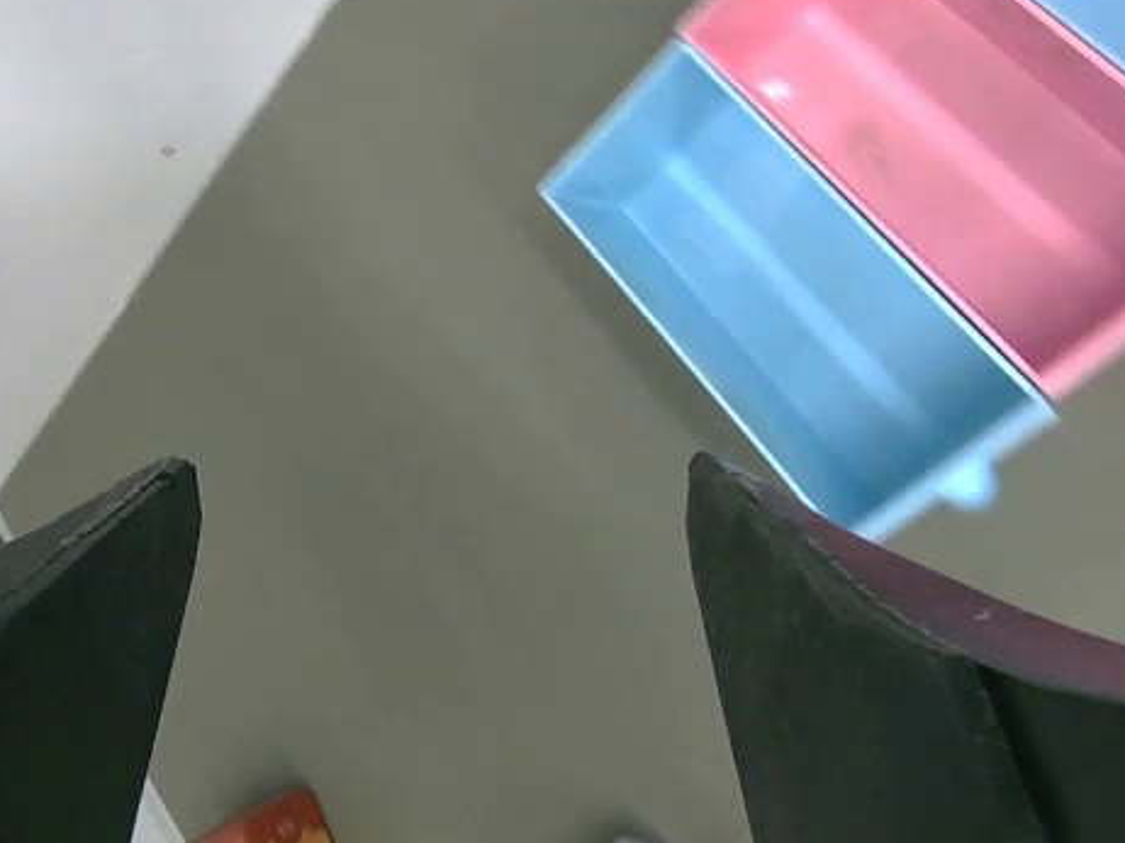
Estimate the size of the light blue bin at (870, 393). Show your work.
Physical size ≈ 18.3 cm
Edge pixels: (598, 124), (982, 505)
Apparent size = √((982 − 598)² + (505 − 124)²) = 541 px
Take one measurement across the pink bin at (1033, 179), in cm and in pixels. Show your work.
Physical size ≈ 8.9 cm
Edge pixels: (884, 230), (1072, 36)
Apparent size = √((1072 − 884)² + (230 − 36)²) = 270 px
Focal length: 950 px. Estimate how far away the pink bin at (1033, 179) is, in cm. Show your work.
Distance = focal length × physical size ÷ apparent size = 950 × 8.9 ÷ 270 = 31.3 cm
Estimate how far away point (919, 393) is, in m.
0.353
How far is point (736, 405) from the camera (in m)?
0.323
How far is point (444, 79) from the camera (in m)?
0.465
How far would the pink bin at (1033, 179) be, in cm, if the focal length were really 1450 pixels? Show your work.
Distance = focal length × physical size ÷ apparent size = 1450 × 8.9 ÷ 270 = 47.8 cm
